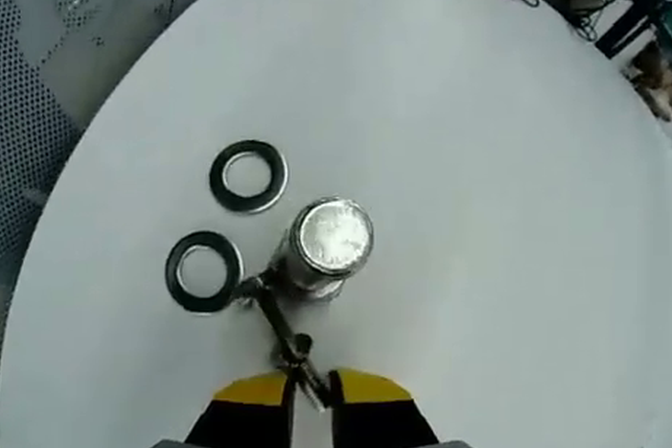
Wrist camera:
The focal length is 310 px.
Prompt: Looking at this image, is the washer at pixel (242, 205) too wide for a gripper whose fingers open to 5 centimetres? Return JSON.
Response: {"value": false}

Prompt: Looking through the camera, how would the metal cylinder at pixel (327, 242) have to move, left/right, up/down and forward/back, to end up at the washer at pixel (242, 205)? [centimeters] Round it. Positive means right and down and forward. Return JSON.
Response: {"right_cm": -3, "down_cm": -2, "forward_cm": 7}

